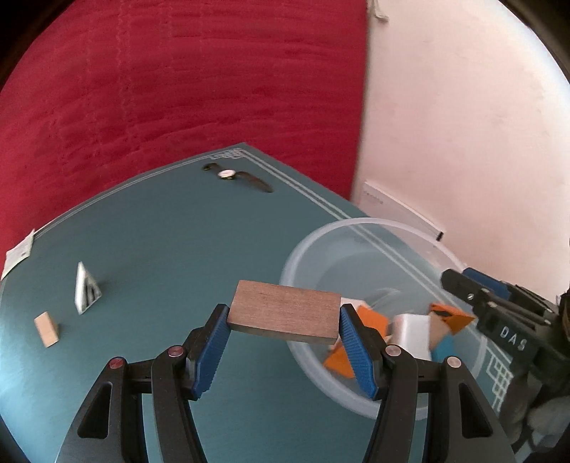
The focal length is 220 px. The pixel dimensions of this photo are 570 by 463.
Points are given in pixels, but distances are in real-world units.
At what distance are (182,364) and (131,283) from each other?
20.3 cm

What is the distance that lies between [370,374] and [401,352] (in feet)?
0.057

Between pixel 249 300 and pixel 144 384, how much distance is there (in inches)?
2.83

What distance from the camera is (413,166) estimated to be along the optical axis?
0.664 m

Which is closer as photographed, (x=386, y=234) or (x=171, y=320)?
(x=171, y=320)

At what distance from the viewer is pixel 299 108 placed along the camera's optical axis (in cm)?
56.7

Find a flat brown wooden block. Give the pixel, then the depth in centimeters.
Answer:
[284,311], 11.4 centimeters

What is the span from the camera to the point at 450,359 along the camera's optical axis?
6.3 cm

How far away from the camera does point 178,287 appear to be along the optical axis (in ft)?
0.713

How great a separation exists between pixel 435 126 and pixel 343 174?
1.414ft

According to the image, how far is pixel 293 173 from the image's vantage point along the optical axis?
41.1cm

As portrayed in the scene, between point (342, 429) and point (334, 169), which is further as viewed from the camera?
point (334, 169)

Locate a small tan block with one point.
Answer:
(46, 327)

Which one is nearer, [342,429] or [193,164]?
[342,429]

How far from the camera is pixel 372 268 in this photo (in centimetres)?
24.8

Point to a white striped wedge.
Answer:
(86, 288)

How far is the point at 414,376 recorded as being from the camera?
6.0cm

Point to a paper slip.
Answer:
(17, 253)

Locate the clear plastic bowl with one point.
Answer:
[377, 227]

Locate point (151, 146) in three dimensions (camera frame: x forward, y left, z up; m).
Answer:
(0.410, 0.323, 0.247)

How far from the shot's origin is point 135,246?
0.257 metres

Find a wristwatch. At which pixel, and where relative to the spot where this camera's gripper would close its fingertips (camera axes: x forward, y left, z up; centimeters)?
(233, 175), offset (25.7, 9.9, 17.5)

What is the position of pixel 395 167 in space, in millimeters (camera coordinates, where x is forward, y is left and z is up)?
(732, -414, 320)
